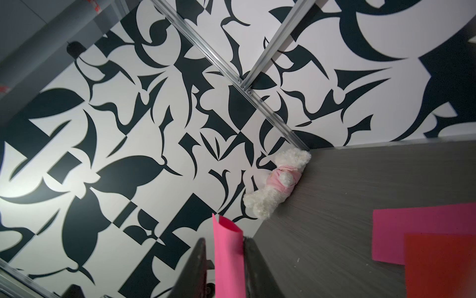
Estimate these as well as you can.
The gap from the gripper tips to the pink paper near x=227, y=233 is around 0.6 in.
